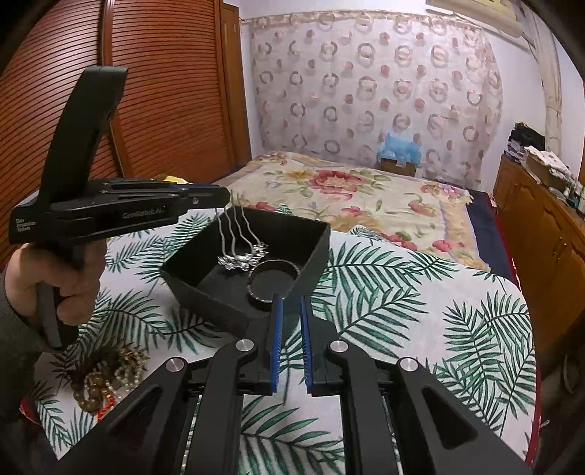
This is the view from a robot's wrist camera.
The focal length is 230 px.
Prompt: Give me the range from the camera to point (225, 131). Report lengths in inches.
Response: Somewhere near 47.0 in.

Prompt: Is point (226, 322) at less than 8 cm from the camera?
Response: no

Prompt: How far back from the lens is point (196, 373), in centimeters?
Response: About 6.7 cm from the camera.

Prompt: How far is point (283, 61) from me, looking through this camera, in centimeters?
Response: The depth is 155.5 cm.

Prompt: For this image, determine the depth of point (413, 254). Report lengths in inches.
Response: 10.1 in or so.

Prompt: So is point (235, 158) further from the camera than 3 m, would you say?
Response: no

